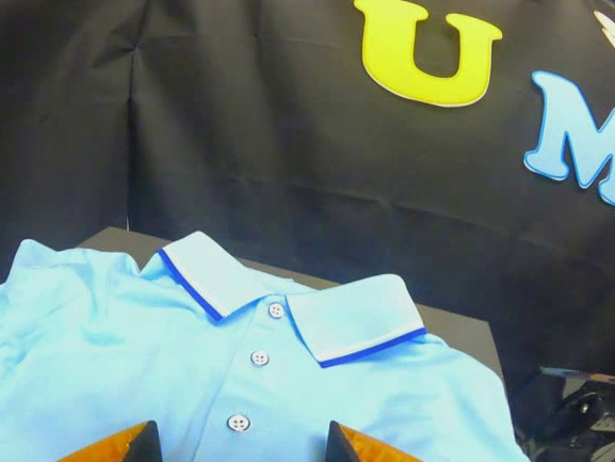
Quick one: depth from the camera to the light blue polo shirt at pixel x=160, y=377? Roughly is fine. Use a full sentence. In camera coordinates, the light blue polo shirt at pixel x=160, y=377 has a depth of 154 mm.
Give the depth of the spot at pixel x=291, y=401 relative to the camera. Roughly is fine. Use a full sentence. The spot at pixel x=291, y=401 has a depth from the camera of 157 mm.
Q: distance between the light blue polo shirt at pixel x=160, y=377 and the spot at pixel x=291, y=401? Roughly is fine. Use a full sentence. A string stretched from the light blue polo shirt at pixel x=160, y=377 to the spot at pixel x=291, y=401 would measure 71 mm.
